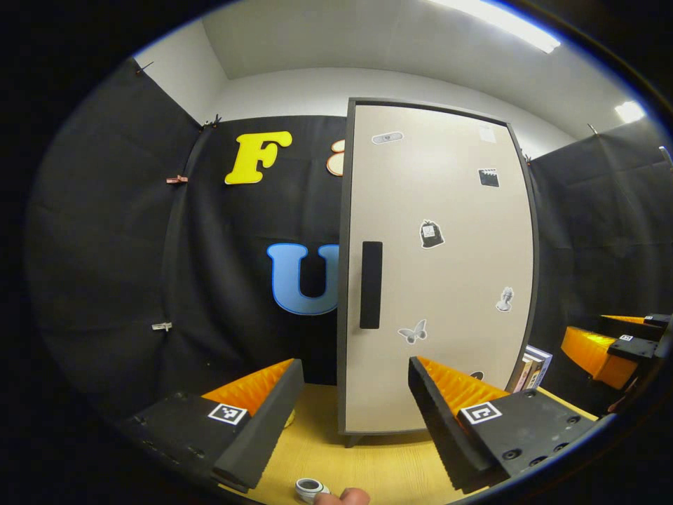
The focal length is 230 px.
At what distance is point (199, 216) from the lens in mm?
827

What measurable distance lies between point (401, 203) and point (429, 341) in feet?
0.894

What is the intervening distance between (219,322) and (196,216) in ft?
1.705

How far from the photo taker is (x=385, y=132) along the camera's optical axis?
14.44 inches

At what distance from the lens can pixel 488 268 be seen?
323 millimetres

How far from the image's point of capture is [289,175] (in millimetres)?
867

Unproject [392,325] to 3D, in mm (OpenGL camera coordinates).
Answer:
(91, -136, -342)

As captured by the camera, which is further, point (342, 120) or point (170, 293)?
point (342, 120)

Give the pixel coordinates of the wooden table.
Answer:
[370, 466]

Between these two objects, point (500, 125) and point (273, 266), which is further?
point (273, 266)

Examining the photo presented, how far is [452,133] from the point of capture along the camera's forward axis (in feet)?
1.136

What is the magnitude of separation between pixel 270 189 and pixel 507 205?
816 mm

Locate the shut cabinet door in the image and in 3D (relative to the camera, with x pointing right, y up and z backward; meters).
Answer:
(448,280), at (0.183, -0.053, -0.334)

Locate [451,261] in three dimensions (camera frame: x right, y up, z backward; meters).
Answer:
(0.188, -0.018, -0.335)

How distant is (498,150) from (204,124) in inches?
52.69

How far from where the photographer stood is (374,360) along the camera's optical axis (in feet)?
1.123

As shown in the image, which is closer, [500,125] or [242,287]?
[500,125]

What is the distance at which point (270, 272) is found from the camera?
822 mm

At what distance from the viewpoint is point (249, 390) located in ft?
0.316
